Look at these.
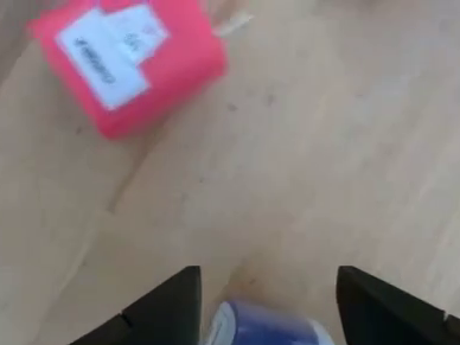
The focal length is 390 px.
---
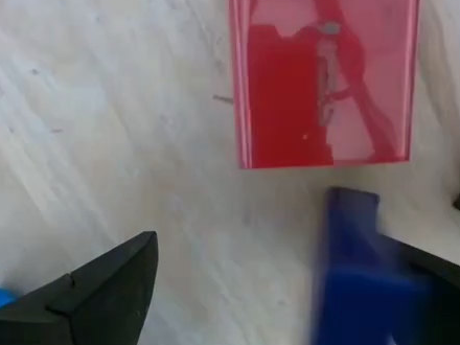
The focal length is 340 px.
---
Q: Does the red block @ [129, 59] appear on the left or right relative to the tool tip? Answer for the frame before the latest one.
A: left
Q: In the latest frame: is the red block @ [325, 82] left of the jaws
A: Nope.
